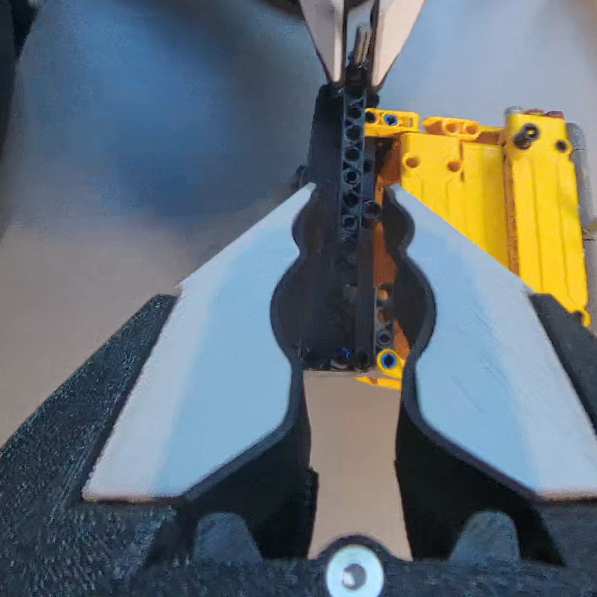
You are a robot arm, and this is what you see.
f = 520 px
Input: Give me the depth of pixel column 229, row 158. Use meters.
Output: Pixel column 229, row 158 sits about 0.29 m away.
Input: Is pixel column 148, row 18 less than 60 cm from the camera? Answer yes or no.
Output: Yes.
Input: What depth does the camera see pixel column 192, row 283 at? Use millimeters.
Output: It's about 101 mm away.
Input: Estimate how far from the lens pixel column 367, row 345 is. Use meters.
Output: It's roughly 0.16 m from the lens.
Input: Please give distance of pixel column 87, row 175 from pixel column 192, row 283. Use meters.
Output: Straight line: 0.21 m.
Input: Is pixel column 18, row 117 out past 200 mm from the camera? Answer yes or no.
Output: Yes.
